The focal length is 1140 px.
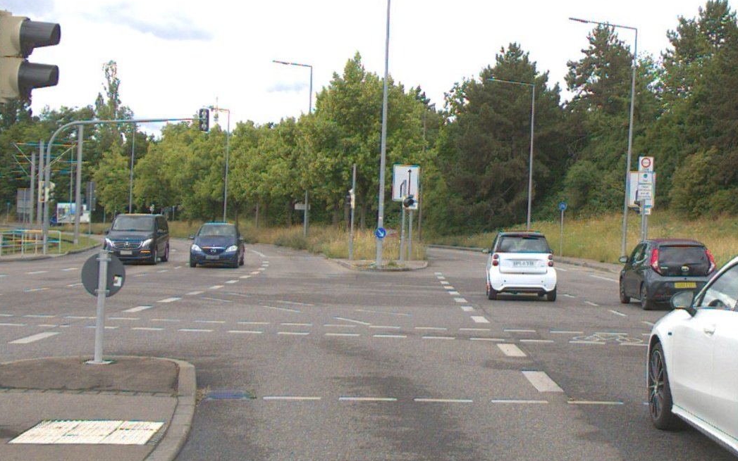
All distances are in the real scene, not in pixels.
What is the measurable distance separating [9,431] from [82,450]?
902 millimetres

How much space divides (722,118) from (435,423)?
2582 inches

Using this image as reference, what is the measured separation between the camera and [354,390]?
1062 cm

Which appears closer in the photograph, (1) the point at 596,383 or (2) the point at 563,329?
(1) the point at 596,383

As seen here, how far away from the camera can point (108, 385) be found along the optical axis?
1045 centimetres

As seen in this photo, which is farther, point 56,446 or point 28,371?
point 28,371

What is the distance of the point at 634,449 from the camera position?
26.2 feet

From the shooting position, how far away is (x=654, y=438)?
27.2ft

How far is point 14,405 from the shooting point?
30.3 feet

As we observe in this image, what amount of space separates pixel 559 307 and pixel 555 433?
15.4 m

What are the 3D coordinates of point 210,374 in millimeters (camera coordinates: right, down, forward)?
(-1580, 1371, 11496)

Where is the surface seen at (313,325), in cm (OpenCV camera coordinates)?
(-87, 142, 1797)

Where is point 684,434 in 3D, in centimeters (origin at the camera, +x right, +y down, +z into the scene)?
(236, 146, 839)

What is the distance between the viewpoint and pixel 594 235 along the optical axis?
7378 centimetres

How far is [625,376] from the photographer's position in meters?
11.9

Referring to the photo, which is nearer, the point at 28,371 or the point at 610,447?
the point at 610,447

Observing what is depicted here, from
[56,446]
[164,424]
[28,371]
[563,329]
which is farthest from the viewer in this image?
[563,329]

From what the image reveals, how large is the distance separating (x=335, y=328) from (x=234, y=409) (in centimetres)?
782

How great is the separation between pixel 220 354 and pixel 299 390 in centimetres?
290

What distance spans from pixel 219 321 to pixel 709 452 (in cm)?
1143

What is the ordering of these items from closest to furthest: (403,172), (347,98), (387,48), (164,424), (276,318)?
(164,424) < (276,318) < (387,48) < (403,172) < (347,98)

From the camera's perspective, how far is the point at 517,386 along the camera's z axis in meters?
11.1

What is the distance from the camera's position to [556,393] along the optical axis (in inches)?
413
